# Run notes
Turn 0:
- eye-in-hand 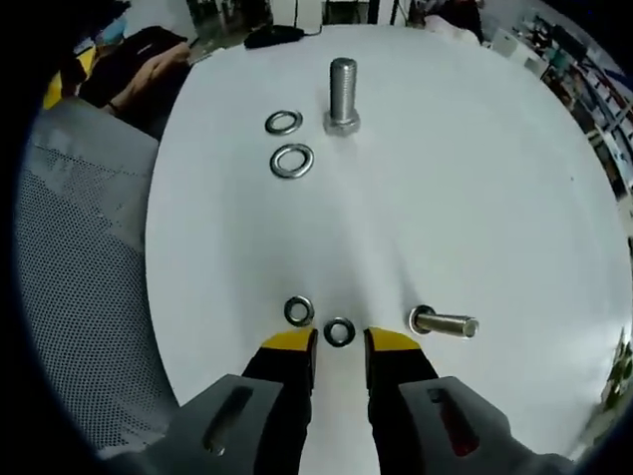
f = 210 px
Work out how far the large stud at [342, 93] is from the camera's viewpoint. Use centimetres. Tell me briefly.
Roughly 13.1 centimetres.
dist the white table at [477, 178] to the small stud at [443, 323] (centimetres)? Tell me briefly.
Estimated: 14.8 centimetres.
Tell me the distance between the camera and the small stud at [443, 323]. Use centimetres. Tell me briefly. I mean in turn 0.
Approximately 8.2 centimetres.
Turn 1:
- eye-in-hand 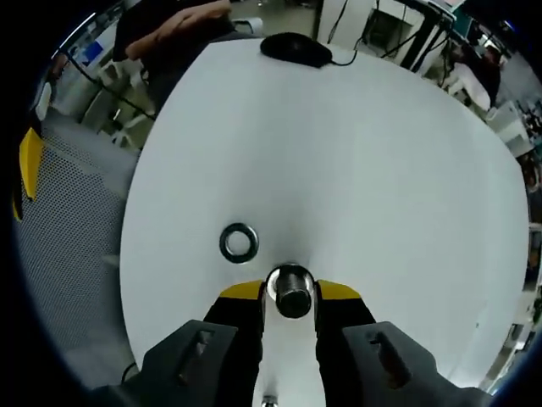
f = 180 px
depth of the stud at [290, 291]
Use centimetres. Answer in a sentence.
It's 8.5 centimetres away.
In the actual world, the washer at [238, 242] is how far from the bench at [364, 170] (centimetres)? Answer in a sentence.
My estimate is 14.5 centimetres.
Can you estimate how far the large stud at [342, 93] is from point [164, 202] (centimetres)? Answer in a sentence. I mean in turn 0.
It's about 19.1 centimetres.
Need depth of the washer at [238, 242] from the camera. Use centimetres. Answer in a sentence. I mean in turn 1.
I'd say 15.7 centimetres.
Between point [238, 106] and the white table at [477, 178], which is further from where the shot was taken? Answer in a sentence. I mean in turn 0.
Point [238, 106] is deeper.
